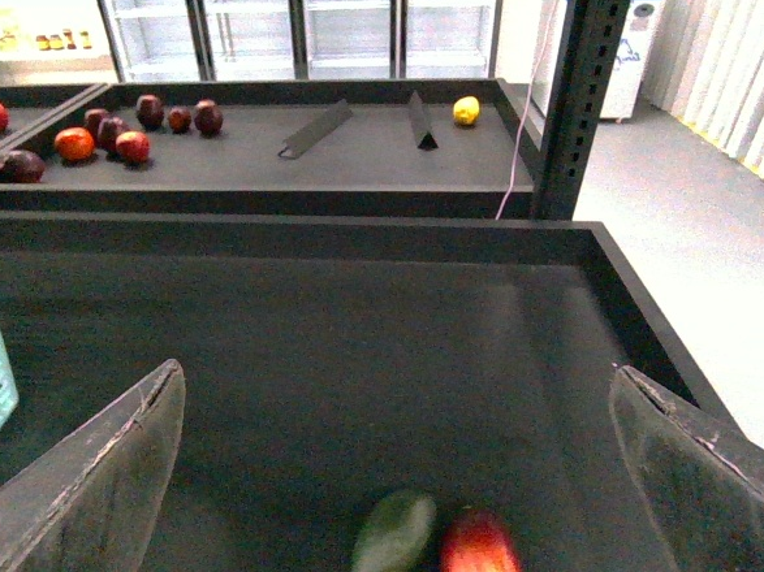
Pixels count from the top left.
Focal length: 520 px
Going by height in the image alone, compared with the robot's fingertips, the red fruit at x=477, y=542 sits lower.
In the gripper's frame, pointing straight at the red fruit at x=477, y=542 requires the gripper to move down.
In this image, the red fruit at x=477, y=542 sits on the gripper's right.
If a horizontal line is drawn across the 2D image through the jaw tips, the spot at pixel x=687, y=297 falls above it.
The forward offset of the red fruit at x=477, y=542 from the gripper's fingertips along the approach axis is 17 centimeters.
